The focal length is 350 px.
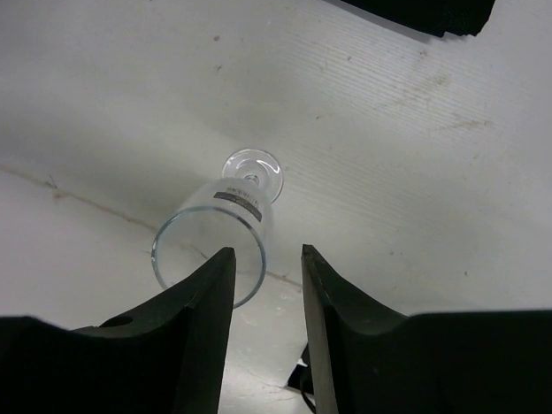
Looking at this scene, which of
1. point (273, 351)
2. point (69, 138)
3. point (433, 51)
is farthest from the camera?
point (273, 351)

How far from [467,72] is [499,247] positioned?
0.628ft

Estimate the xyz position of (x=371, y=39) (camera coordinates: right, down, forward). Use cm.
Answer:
(9.2, -16.1, 33.4)

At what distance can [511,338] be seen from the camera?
0.03 meters

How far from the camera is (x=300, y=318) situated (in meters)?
0.41

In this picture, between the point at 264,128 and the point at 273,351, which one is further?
the point at 273,351

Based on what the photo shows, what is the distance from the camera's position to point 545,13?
32.6cm

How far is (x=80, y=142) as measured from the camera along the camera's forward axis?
363 mm

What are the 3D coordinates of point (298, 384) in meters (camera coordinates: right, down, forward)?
(0.028, 0.218, 0.427)

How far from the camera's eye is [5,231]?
386 millimetres

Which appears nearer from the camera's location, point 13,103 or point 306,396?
point 13,103

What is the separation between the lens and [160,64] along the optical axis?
34.3 centimetres

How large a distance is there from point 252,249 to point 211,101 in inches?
9.27

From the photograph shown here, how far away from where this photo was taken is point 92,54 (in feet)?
1.12

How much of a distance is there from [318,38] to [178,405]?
1.109ft

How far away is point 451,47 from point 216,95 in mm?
234

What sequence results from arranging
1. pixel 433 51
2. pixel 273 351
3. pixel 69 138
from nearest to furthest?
pixel 433 51
pixel 69 138
pixel 273 351

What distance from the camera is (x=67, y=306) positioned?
1.333ft

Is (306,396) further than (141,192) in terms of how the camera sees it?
Yes

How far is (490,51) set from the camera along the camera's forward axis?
33.4 cm

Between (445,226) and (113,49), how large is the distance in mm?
387

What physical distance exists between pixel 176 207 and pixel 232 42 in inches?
6.95

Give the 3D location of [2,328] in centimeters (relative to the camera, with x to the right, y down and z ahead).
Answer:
(-2.7, 1.2, 3.4)
